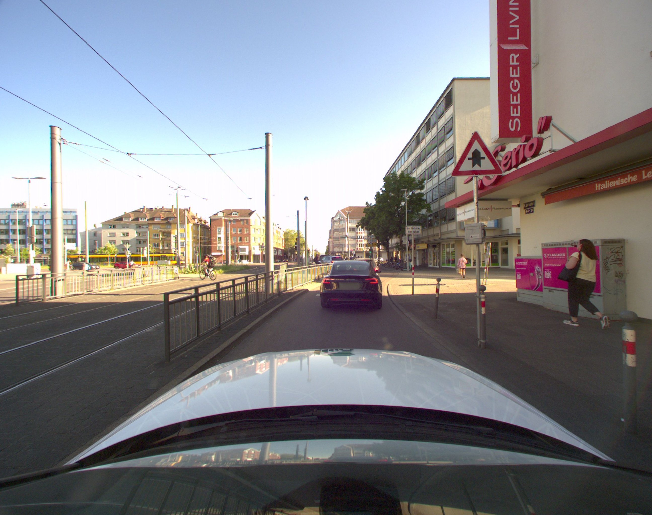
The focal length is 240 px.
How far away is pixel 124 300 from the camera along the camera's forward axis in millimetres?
8805

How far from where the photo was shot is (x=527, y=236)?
769cm

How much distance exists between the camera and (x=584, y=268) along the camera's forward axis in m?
4.75

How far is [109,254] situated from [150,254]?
29.0 ft

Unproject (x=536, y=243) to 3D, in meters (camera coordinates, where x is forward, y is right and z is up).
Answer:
(7.39, 6.23, 0.38)

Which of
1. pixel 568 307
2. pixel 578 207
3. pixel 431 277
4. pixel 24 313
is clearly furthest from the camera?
pixel 431 277

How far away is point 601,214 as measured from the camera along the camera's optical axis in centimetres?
563

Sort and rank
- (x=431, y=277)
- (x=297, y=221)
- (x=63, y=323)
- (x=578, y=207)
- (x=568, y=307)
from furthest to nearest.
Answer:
1. (x=297, y=221)
2. (x=431, y=277)
3. (x=578, y=207)
4. (x=63, y=323)
5. (x=568, y=307)

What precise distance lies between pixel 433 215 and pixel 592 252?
91.5 ft

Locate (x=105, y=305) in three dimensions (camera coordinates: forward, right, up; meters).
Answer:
(7.81, -7.22, -1.57)

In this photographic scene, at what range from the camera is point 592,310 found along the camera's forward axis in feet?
15.3

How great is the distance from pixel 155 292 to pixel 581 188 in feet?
48.3

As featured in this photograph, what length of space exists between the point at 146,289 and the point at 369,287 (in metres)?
11.4

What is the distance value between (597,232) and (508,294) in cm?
375

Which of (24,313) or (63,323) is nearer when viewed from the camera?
(63,323)

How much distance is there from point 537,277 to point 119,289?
55.2ft

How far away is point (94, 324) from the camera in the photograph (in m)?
5.46

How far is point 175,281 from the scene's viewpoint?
1594 cm

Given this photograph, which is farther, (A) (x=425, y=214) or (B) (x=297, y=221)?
(A) (x=425, y=214)

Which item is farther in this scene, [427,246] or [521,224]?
[427,246]

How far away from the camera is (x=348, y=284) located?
6707mm

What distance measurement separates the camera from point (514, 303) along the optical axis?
7.16 metres

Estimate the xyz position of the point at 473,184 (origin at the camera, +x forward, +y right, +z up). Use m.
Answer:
(4.11, 2.41, 1.19)
